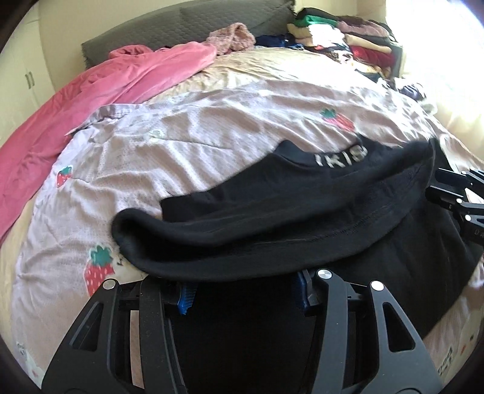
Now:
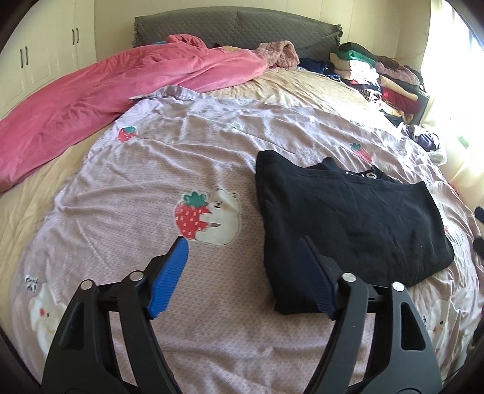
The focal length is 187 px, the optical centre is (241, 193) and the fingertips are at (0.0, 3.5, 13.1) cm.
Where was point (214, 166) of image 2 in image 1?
[118, 203]
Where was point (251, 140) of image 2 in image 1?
[167, 149]
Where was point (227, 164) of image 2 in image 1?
[133, 195]
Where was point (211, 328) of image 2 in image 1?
out of view
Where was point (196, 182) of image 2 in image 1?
[102, 230]
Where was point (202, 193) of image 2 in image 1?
[106, 246]
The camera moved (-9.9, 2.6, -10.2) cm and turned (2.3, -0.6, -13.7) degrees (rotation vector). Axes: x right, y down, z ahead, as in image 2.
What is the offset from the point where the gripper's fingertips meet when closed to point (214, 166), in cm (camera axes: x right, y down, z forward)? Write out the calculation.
Match in image 1: (118, 203)
Lens distortion: too large to triangulate
Depth by eye ≈ 28.4 cm
Right of the camera = (x - centre x) × depth / focal length = (214 - 241) × 28.4 / 187 = -4.1 cm
Down from the camera = (y - centre y) × depth / focal length = (166 - 193) × 28.4 / 187 = -4.1 cm
Offset = (right, down, depth) - fingertips = (-4.1, -4.1, 28.4) - (0.0, 3.5, 13.1) = (-4.1, -7.6, 15.3) cm
Is that point where the fingertips would close? no
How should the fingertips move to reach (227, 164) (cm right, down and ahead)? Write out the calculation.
Match in image 1: (133, 195)
Lens distortion: too large to triangulate
Depth by eye ≈ 29.2 cm
Right of the camera = (x - centre x) × depth / focal length = (227 - 241) × 29.2 / 187 = -2.2 cm
Down from the camera = (y - centre y) × depth / focal length = (164 - 193) × 29.2 / 187 = -4.5 cm
Offset = (right, down, depth) - fingertips = (-2.2, -4.5, 29.2) - (0.0, 3.5, 13.1) = (-2.2, -8.0, 16.1) cm
Is that point where the fingertips would close? no
